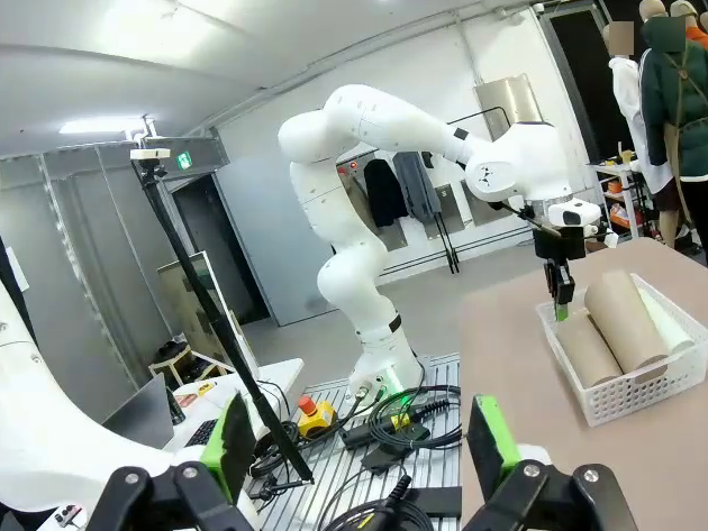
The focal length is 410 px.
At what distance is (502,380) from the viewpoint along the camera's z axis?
577 millimetres

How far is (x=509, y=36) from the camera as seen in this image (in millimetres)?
3310

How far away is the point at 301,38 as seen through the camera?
8.940ft

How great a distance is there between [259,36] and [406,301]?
219.2 cm

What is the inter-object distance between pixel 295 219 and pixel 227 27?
224.0cm

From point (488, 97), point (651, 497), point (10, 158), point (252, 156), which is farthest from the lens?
point (252, 156)

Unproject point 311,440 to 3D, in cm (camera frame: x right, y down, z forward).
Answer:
(-8.0, 32.9, 72.0)

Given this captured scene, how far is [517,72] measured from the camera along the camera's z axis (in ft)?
11.18

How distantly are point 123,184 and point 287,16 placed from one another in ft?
5.85

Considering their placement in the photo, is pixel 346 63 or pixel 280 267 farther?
pixel 280 267

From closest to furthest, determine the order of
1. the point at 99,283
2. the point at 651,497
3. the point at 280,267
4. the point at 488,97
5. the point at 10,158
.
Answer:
the point at 651,497, the point at 10,158, the point at 99,283, the point at 488,97, the point at 280,267

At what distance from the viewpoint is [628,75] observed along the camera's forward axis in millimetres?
1572

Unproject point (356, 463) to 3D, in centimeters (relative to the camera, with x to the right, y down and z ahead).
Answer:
(0.5, 32.7, 62.5)

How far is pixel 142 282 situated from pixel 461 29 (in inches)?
141.48

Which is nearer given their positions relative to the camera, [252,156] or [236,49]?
[236,49]

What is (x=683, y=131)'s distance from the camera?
4.104 ft

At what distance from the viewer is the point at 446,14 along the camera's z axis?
3299 millimetres

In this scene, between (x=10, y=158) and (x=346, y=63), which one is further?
(x=346, y=63)

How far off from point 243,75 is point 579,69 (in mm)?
3072

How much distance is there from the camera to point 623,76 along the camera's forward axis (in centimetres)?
160.4

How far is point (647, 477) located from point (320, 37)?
3.28 m

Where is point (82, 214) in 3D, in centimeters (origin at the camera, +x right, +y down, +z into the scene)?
(-185.9, -36.4, 237.3)

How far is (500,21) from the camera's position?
3.28 m
